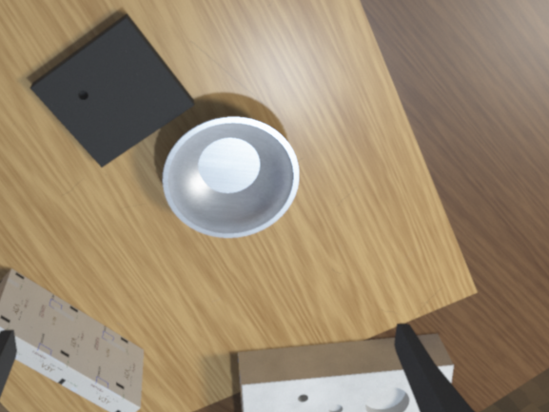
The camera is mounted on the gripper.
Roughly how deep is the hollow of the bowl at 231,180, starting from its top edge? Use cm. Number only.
2.3
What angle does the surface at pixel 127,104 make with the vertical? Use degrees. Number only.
90
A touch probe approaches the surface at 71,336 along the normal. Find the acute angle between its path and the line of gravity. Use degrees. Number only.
90
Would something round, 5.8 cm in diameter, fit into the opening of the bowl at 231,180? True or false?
True.
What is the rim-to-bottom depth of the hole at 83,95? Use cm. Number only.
0.6
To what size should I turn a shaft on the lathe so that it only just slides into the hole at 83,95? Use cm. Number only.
0.7
